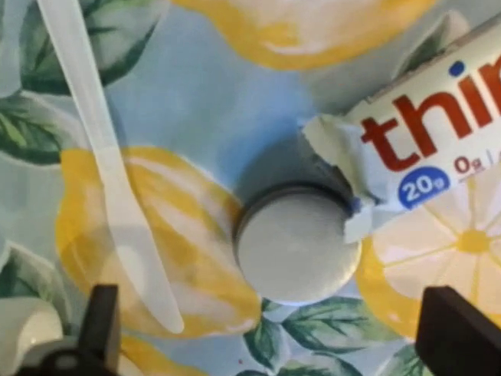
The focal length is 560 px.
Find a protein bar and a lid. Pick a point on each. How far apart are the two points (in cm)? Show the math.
Protein bar: at (493, 90), depth: about 15.8 cm
Lid: at (299, 244), depth: about 19.5 cm
Difference across the image: about 6.3 cm
Depth difference = 19.5 - 15.8 = 3.7 cm
Distance = sqrt(difference across the image^2 + depth difference^2) = sqrt(6.3^2 + 3.7^2) = 7.3 cm
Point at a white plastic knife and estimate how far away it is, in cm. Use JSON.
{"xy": [103, 136], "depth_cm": 19.2}
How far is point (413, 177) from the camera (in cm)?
17.1
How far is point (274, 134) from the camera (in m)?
0.188
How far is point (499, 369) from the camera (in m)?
0.124
